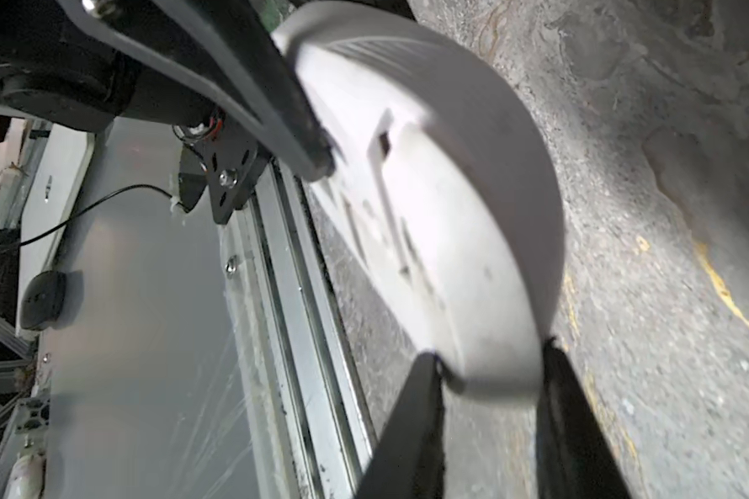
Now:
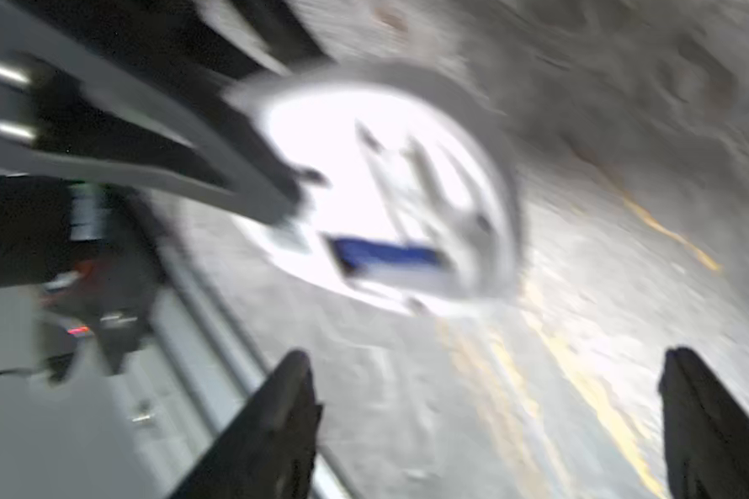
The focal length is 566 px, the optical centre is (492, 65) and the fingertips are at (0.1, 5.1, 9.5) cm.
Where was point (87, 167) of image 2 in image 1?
[151, 55]
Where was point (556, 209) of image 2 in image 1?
[620, 235]
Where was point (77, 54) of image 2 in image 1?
out of view
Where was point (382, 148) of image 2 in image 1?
[381, 152]
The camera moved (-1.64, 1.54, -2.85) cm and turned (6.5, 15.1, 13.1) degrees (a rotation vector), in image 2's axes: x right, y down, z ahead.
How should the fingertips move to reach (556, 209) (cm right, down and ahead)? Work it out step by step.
Same point in image 1: (620, 235)
Lens distortion: small
With the camera's turn undone = (620, 235) rotated by (-6.5, -15.1, -13.1) degrees = (514, 283)
Parallax in y = 283 − 209 = 74 px
Pixels from centre = 283 − 65 = 218 px
Depth = (focal length × move down − pixels from centre × move ahead) / parallax = (566 × 1.54 − 218 × (-2.85)) / 74 = (871.64 − (-621.3)) / 74 = 1492.94 / 74 = 20.2 cm
Right of the camera ≈ 2.3 cm
Down from the camera ≈ 4.8 cm
From the fingertips = (right, down, depth) − fingertips = (2.3, 4.8, 20.2) − (0.1, 5.1, 9.5) = (2.2, -0.3, 10.7) cm
Between the fingers? no
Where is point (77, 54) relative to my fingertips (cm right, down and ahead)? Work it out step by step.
Same point in image 1: out of view, so can't triangulate
Estimated depth ≈ 11.0 cm
Right of the camera = (x − centre x) × depth / focal length = (77 − 492) × 11.0 / 566 = -8.1 cm
Down from the camera = (y − centre y) × depth / focal length = (54 − 65) × 11.0 / 566 = -0.2 cm
From the fingertips = (right, down, depth) − fingertips = (-8.1, -0.2, 11.0) − (0.1, 5.1, 9.5) = (-8.2, -5.3, 1.5) cm
Between the fingers? no
